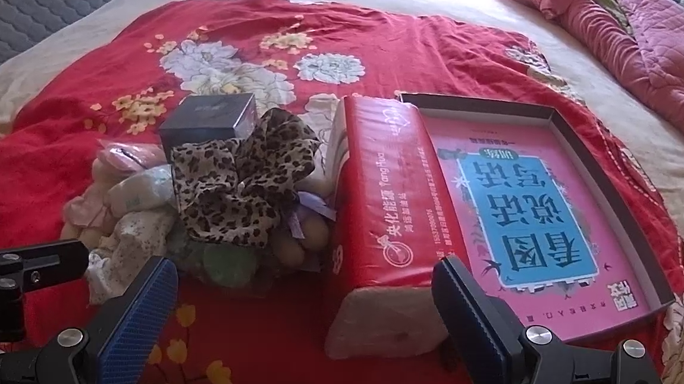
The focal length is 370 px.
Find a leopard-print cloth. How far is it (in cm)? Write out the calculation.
Position in the image: (233, 189)
Opposite edges: (179, 212), (313, 159)
Size in the image = √((313 − 179)² + (212 − 159)²) = 144 px
Actual size ≈ 8.7 cm
Distance = focal length × actual size ÷ size in the image = 370 × 8.7 ÷ 144 = 22.4 cm
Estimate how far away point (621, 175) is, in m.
0.337
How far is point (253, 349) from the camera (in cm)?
21.6
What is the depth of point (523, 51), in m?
0.624
